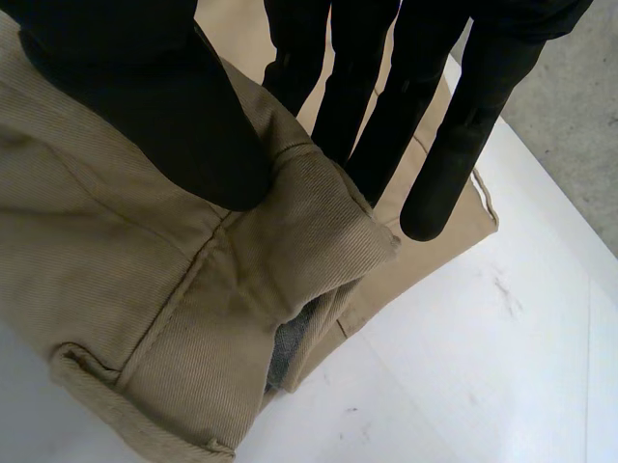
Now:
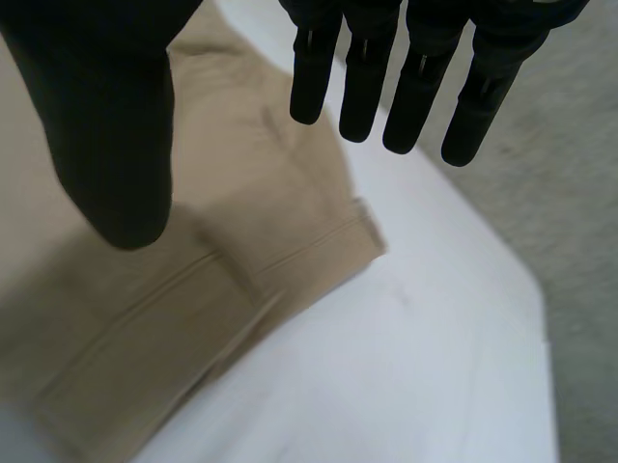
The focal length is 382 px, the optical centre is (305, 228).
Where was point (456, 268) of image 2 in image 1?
[553, 258]
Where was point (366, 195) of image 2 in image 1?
hidden
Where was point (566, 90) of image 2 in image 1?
out of view
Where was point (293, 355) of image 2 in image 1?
[388, 357]
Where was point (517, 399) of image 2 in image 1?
out of view
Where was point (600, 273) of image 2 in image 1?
out of view
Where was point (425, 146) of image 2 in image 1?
[509, 115]
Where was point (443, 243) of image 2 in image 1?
[538, 227]
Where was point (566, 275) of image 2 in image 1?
out of view
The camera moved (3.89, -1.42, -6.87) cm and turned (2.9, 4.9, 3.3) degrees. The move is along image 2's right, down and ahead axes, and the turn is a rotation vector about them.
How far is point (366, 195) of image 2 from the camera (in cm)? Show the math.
Match in image 1: hidden, so can't triangulate
Depth by eye ≈ 46.0 cm
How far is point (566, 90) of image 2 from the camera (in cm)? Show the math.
Match in image 1: out of view, so can't triangulate
Depth by eye ≈ 56.9 cm
